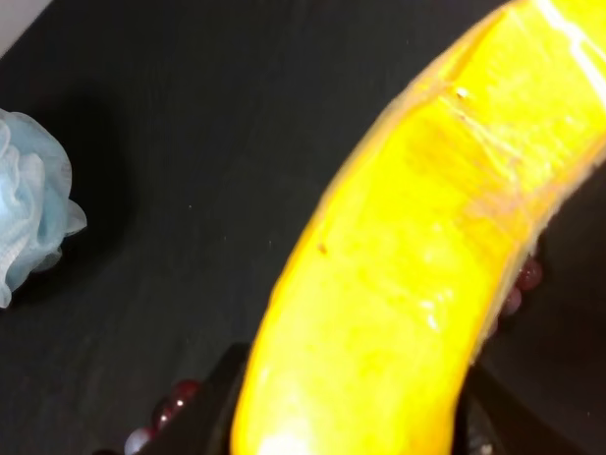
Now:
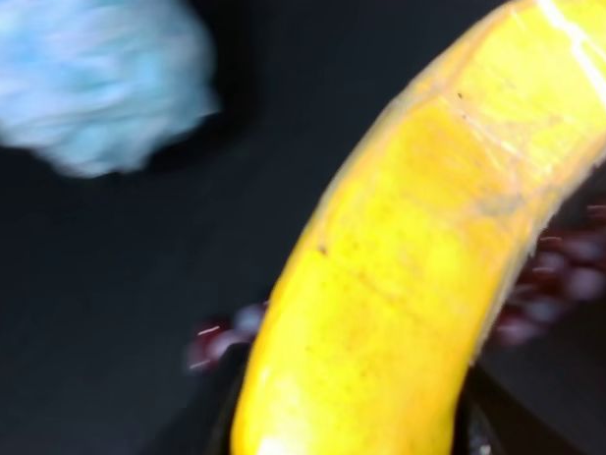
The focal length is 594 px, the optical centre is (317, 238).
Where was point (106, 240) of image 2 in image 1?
out of view
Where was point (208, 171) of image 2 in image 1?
[80, 292]
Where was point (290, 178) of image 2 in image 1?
[169, 280]
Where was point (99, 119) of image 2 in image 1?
out of view
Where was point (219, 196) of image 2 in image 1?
[96, 315]
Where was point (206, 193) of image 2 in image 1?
[81, 315]
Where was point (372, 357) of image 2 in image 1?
moved
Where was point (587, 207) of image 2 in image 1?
hidden
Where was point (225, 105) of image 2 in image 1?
[89, 220]
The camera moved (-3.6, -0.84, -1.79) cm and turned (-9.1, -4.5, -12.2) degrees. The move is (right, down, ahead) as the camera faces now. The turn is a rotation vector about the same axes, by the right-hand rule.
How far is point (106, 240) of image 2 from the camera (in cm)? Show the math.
In image 1: out of view, so can't triangulate
Estimated depth ≈ 35.1 cm
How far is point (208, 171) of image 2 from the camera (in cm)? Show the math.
In image 1: (80, 292)
Lens distortion: small
Corrected for the turn = (80, 292) rotated by (9.1, 4.5, 12.2) degrees = (135, 153)
Shift in x = 135 − 208 = -73 px
Pixels from centre = 135 − 317 = -182 px
Depth = (focal length × move right − pixels from centre × move ahead) ÷ shift = (594 × (-3.6) − (-182) × (-1.79)) ÷ (-73) = (-2138.4 − 325.78) ÷ (-73) = -2464.18 ÷ (-73) = 33.8 cm
